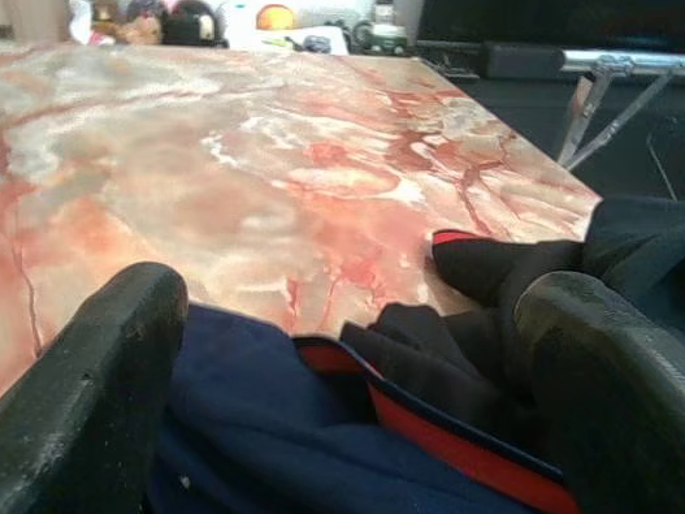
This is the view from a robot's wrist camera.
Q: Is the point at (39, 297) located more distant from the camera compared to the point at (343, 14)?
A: No
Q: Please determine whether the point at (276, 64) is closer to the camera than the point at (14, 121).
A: No
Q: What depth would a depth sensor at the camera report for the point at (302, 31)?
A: About 123.1 centimetres
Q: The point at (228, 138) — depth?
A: About 41.9 centimetres
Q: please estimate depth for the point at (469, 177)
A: About 41.9 centimetres
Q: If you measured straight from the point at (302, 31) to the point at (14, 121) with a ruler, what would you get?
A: About 94.8 centimetres
